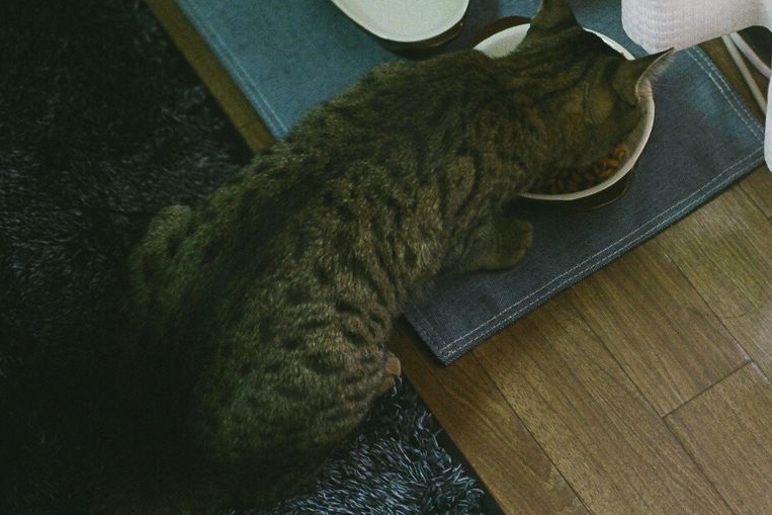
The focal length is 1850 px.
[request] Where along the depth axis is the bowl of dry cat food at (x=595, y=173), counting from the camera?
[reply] about 1.26 m
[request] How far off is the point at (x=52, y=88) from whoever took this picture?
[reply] about 1.34 m
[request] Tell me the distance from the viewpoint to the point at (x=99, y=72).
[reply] about 1.35 m
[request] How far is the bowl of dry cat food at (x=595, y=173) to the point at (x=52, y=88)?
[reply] about 0.41 m
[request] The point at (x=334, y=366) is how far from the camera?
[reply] about 1.12 m
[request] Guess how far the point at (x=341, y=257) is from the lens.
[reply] about 1.12 m
